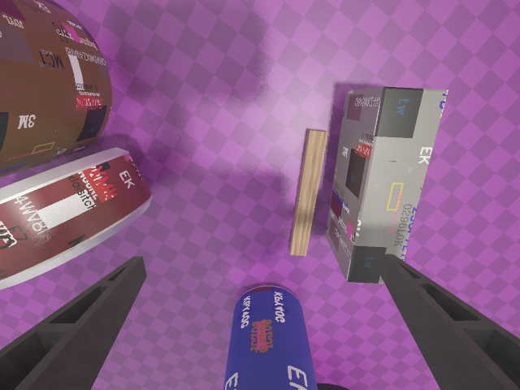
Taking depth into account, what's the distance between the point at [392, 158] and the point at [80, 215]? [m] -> 0.132
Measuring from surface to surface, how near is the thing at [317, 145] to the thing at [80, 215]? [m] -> 0.088
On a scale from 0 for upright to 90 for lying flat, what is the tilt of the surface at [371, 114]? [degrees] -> 0
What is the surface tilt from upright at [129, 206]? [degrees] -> 15
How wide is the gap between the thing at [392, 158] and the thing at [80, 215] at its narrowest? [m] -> 0.105
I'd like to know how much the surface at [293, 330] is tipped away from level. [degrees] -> 90
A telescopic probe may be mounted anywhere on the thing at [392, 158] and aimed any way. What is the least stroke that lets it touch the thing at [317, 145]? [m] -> 0.009
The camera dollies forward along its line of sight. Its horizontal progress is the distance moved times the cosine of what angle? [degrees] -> 71
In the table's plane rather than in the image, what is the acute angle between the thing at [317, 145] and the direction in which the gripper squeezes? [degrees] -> 84
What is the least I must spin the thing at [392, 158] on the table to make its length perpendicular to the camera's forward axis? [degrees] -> 87
